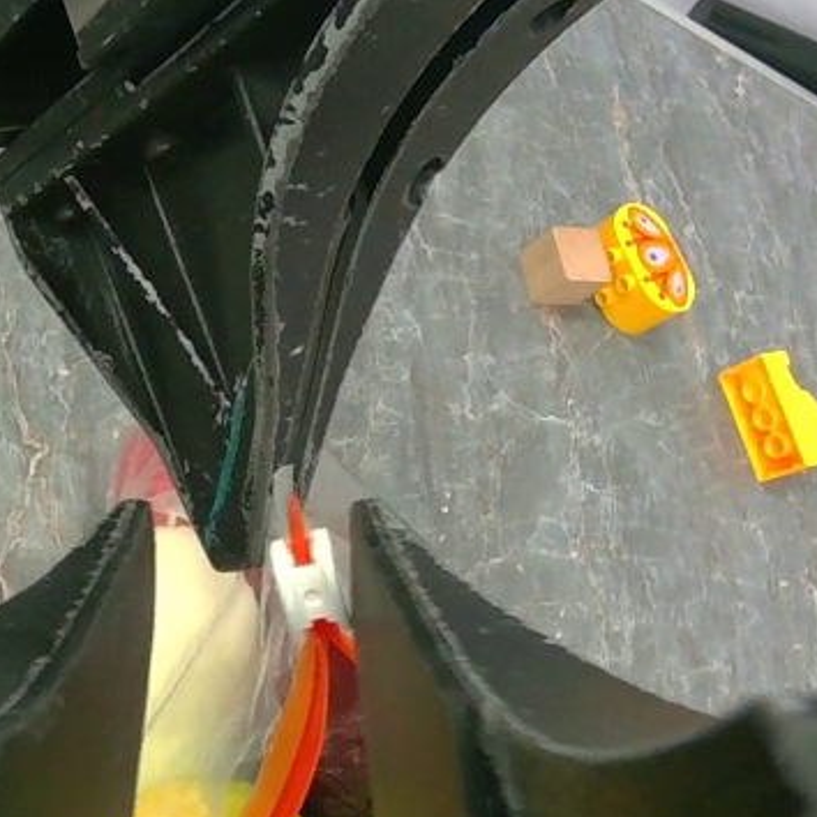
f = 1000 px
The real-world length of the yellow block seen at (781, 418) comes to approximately 6.3 cm.
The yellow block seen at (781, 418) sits 52.6 cm from the camera.
